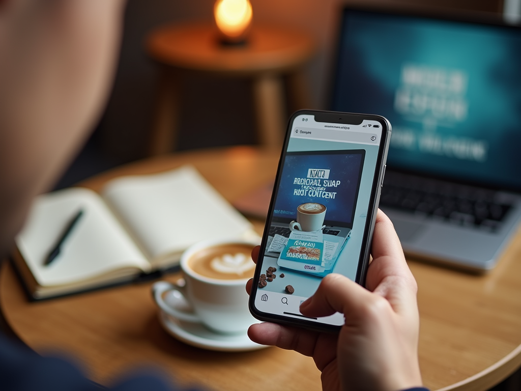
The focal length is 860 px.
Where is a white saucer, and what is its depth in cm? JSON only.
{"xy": [206, 335], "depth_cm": 94.5}
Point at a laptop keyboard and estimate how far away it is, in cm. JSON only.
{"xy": [443, 200], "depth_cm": 124.1}
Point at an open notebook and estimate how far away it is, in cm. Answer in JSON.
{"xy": [122, 231], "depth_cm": 117.1}
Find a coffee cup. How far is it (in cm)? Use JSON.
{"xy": [211, 286], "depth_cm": 91.4}
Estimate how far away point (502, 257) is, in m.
1.131
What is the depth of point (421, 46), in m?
1.315
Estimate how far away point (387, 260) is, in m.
0.796
